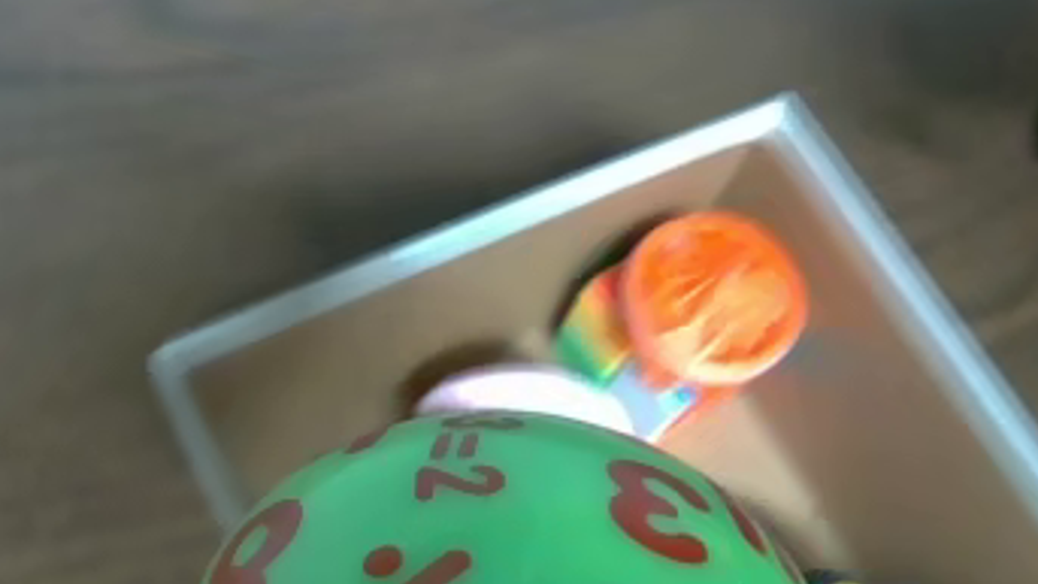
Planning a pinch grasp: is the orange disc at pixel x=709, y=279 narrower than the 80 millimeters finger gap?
Yes.
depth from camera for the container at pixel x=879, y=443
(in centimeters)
29.2 centimeters.
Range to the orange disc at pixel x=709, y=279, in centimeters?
27.4 centimeters.
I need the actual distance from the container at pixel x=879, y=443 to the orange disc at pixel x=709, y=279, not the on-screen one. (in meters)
0.074 meters.
